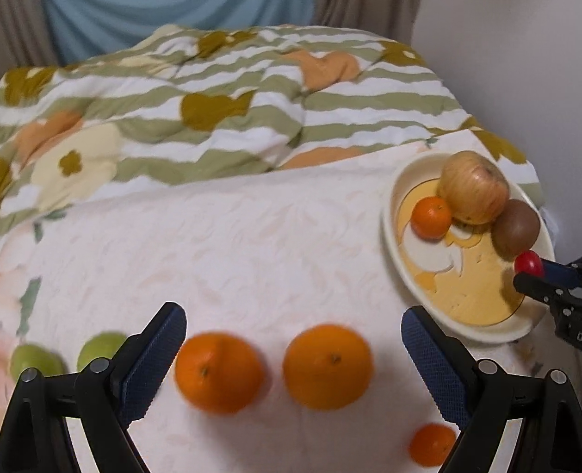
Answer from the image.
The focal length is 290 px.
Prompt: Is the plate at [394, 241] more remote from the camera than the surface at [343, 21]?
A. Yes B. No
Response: B.

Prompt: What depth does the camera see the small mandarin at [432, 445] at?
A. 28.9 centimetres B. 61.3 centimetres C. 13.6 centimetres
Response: C.

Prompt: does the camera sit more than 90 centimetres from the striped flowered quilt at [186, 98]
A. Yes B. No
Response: B.

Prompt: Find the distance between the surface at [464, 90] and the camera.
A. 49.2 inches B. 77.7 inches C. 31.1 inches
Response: C.

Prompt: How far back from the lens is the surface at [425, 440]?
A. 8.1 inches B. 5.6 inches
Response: B.

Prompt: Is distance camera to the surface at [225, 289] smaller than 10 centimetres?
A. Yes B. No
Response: B.

